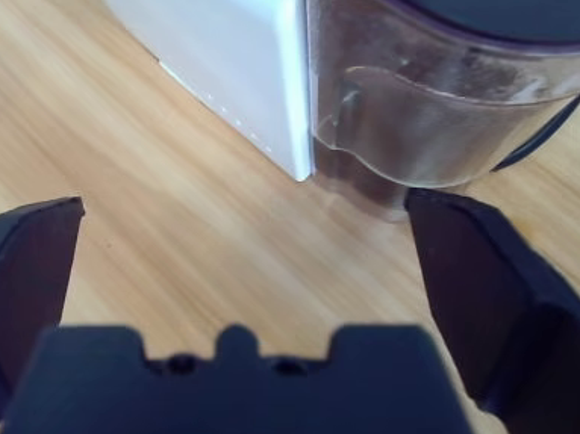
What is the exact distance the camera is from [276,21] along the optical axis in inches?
4.93

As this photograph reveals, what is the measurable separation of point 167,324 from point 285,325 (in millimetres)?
68

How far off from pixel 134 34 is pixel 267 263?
17.8 cm

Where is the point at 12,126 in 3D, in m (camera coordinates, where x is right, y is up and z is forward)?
(-0.189, 0.062, 0.288)

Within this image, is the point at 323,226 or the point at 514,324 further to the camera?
the point at 323,226

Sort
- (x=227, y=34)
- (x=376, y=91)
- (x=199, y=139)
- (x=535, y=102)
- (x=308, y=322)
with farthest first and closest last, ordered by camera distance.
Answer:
(x=199, y=139)
(x=308, y=322)
(x=227, y=34)
(x=376, y=91)
(x=535, y=102)

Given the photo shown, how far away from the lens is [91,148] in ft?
0.92

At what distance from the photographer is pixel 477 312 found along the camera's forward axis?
95 millimetres

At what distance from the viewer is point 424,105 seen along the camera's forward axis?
0.413 feet

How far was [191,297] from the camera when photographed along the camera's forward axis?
0.835 feet

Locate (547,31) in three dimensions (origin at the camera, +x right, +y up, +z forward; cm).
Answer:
(4.9, 3.6, 9.2)

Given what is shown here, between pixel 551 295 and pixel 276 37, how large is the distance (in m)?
0.10

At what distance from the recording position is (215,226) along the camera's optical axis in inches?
10.39

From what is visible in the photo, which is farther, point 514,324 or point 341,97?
point 341,97

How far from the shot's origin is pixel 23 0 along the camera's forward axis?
1.026 ft

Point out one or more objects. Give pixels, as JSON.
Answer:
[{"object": "water tank", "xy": [497, 32]}]

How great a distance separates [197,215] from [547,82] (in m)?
0.20

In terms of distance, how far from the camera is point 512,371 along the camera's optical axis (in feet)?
0.29
